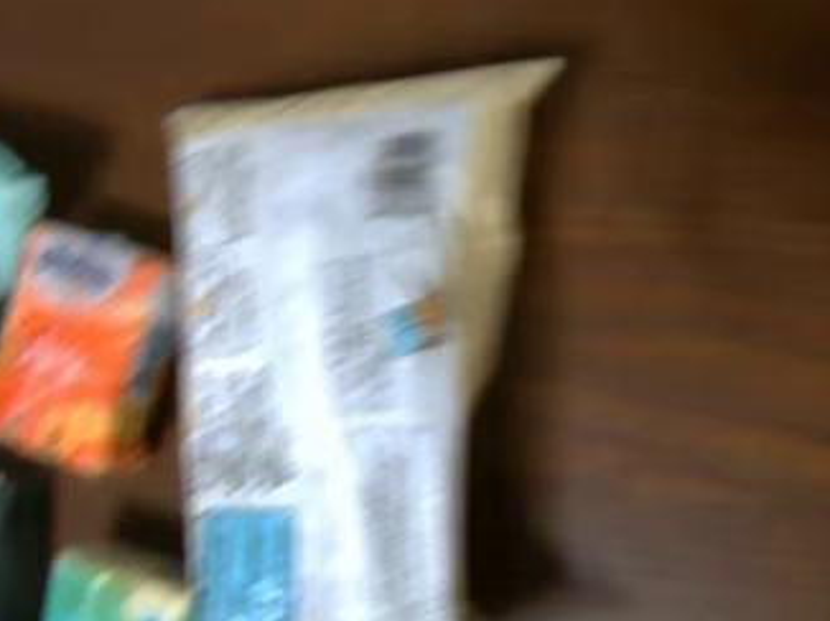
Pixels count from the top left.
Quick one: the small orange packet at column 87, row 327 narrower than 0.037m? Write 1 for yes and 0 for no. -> 0
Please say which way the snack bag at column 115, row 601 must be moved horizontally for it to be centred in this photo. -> Right.
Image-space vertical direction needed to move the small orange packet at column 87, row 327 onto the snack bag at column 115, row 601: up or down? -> Down.
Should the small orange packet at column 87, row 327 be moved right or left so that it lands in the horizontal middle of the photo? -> Right.
